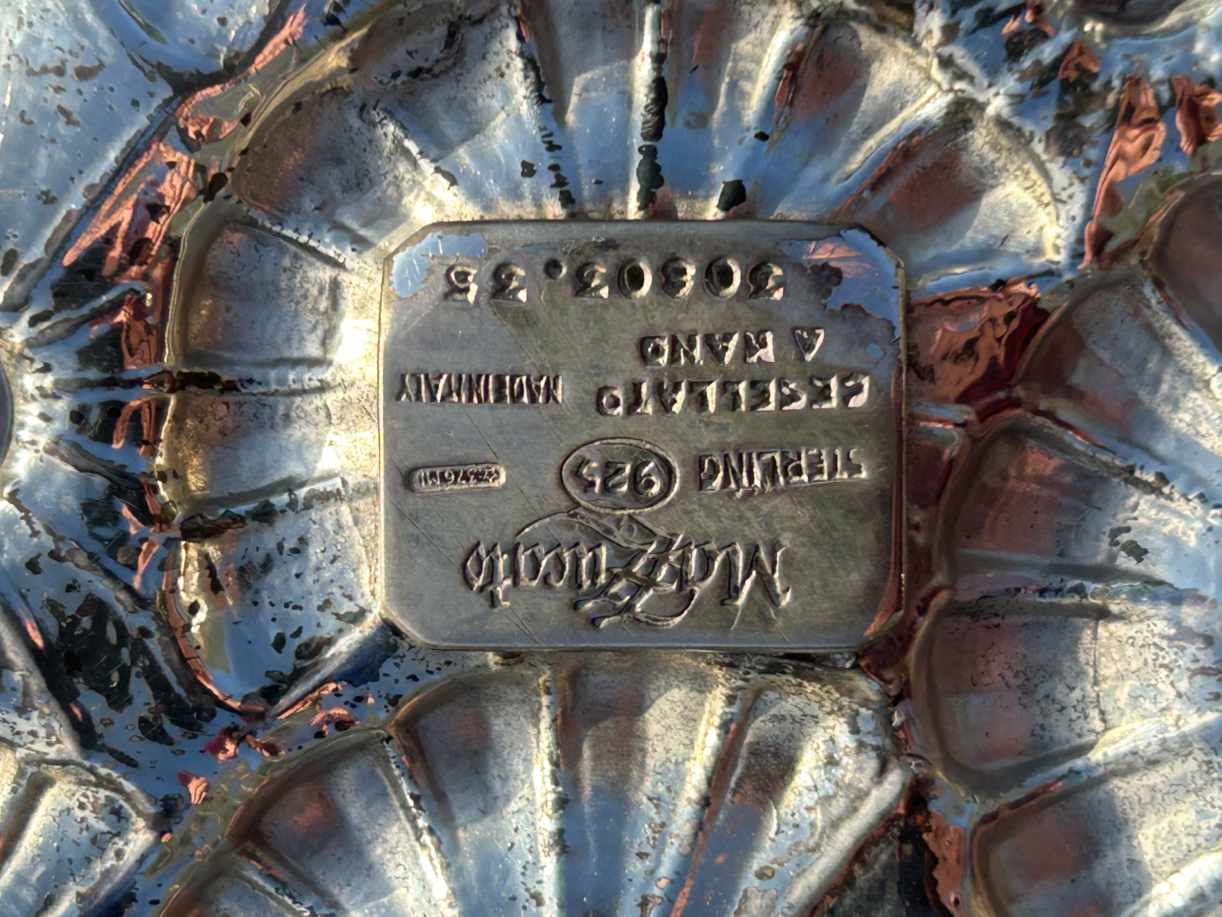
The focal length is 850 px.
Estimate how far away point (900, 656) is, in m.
0.03
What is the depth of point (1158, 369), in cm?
3.2
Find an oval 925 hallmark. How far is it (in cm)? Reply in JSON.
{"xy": [620, 476], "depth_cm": 3.3}
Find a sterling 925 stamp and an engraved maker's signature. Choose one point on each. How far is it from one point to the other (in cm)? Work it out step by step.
Sterling 925 stamp: at (640, 434), depth ≈ 3.3 cm
Engraved maker's signature: at (625, 567), depth ≈ 3.3 cm
Difference in the image plane ≈ 0.5 cm
Depth difference = 3.3 - 3.3 = 0.0 cm
Total distance = √(difference in the image plane² + depth difference²) = √(0.5² + 0.0²) = 0.5 cm
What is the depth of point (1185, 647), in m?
0.03
